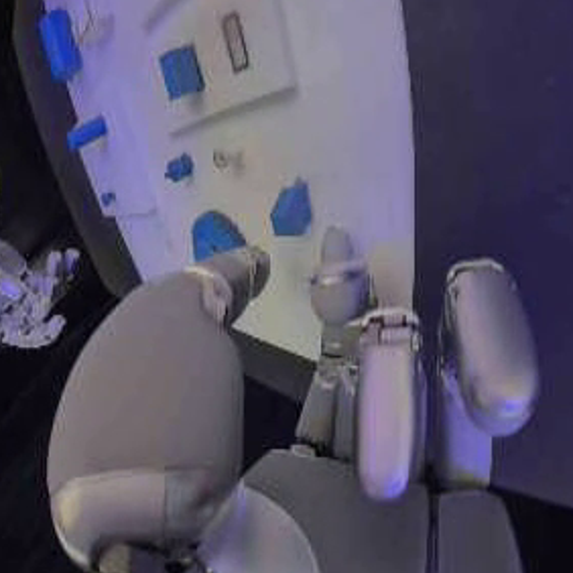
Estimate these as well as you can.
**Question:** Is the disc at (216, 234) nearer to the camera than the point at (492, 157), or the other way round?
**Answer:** Pretty sure it's the point at (492, 157).

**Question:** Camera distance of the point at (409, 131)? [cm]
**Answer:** Roughly 10.3cm.

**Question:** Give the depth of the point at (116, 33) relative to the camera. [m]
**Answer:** 0.163m, roughly.

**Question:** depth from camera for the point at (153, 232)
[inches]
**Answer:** Around 11.2in.

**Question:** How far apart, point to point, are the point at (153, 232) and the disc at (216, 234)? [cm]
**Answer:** That's roughly 13.6cm.

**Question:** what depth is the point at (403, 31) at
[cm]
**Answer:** 8.4cm.

